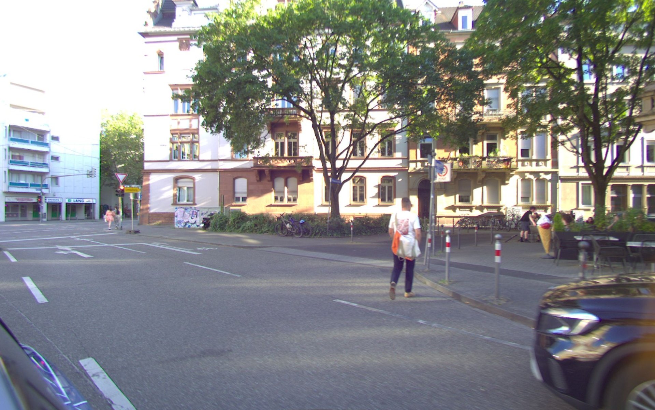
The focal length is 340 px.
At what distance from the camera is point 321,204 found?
2909cm

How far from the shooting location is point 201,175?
30223mm

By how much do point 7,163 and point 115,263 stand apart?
157 ft

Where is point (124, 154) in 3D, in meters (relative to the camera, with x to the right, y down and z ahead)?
(-33.26, -8.02, 57.11)

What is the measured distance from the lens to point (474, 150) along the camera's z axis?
28132 millimetres

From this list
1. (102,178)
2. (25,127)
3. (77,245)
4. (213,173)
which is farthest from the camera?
(102,178)

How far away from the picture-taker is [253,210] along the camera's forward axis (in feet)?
97.0

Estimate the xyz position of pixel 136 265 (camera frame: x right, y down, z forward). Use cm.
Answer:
(-518, 166, 947)

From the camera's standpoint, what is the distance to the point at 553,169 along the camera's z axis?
27.4 m

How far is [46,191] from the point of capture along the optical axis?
4637 cm

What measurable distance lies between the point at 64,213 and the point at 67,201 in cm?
174

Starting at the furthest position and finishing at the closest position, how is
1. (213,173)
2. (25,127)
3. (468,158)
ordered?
(25,127) → (213,173) → (468,158)

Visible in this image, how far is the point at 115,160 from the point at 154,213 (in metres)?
33.8

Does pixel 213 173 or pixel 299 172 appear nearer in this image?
pixel 299 172

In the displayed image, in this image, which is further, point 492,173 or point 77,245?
point 492,173

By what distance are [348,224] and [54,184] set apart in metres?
49.9

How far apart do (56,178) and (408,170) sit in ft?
136

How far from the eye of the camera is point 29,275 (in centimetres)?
762

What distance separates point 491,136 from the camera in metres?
30.6

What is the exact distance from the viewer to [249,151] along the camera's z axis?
97.3ft

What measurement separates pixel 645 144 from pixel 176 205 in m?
39.0

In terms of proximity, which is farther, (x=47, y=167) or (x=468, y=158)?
(x=47, y=167)

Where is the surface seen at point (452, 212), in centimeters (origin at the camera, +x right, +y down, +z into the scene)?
(1074, 67, 2814)
